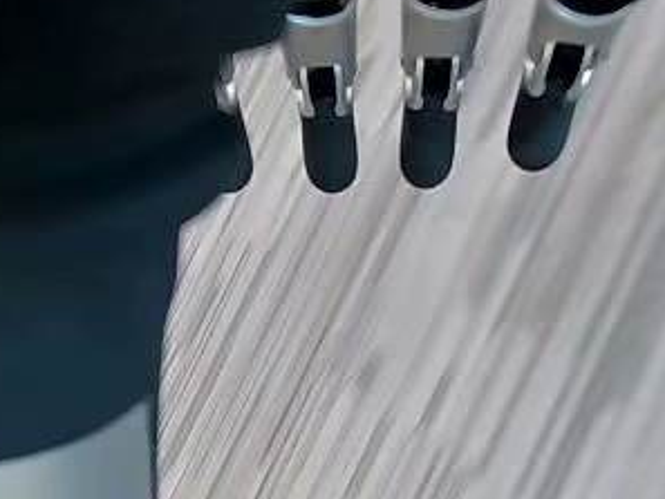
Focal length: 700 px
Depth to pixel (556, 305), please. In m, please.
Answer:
0.752 m
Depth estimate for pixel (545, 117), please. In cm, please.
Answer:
18.0 cm
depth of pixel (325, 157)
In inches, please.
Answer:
6.9 in
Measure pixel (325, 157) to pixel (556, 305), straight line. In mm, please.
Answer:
629 mm
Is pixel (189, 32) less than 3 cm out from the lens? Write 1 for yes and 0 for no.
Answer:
0
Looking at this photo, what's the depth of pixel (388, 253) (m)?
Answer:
0.928 m
